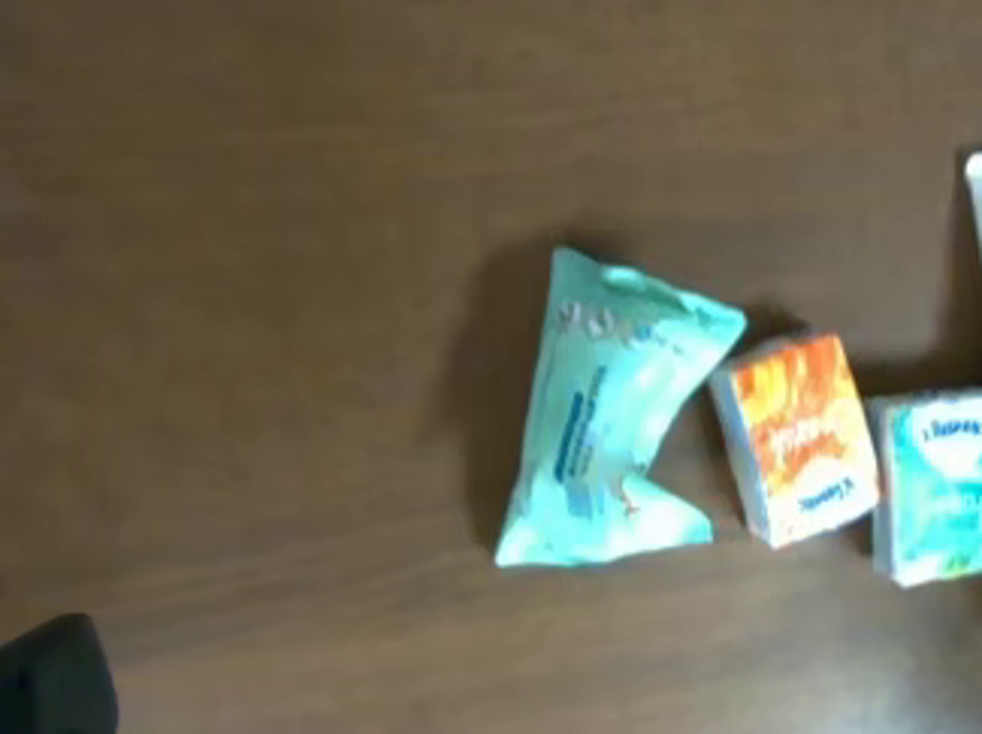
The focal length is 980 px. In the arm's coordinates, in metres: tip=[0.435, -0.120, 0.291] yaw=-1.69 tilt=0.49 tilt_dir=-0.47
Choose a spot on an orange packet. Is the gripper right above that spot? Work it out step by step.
Orange packet: pixel (790, 406)
Where the gripper would land: (462, 403)
Error right in the picture ≈ 0.127 m
Error up in the picture ≈ 0.000 m
Picture right, in the arm's axes = (cos(yaw), sin(yaw)) = (cos(-1.69), sin(-1.69)) = (-0.119, -0.993)
Picture up, in the arm's axes = (-sin(yaw), cos(yaw)) = (0.993, -0.119)
Move = error right × picture right + error up × picture up = 0.127 × (-0.119, -0.993) + 0.000 × (0.993, -0.119) = (-0.015, -0.126) m
Target = tip + move = (0.435, -0.120) + (-0.015, -0.126) = (0.420, -0.246) m
Distance to move = √((-0.015)² + (-0.126)²) = 0.127 m
Lined up (within 0.02 m)? 0.127 ≥ 0.02, so no
